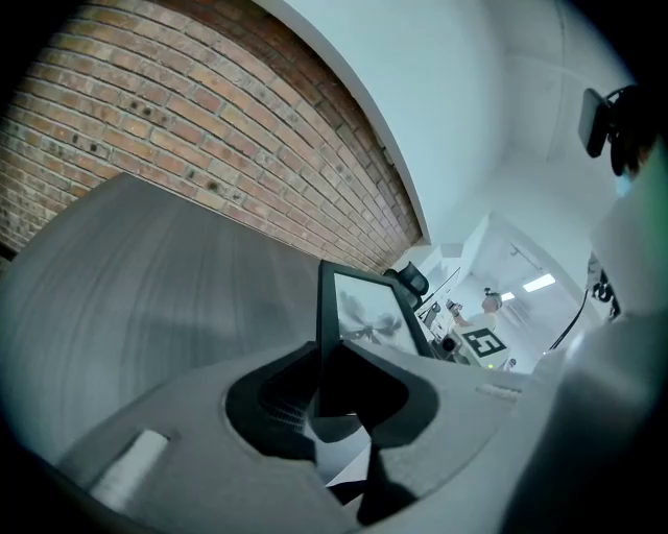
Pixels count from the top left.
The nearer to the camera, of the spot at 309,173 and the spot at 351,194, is the spot at 309,173.
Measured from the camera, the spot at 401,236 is 129.3 cm away.
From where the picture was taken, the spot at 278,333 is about 35.6 cm away.
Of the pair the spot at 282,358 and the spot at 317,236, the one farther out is the spot at 317,236.
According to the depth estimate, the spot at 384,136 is 55.3 cm from the camera.
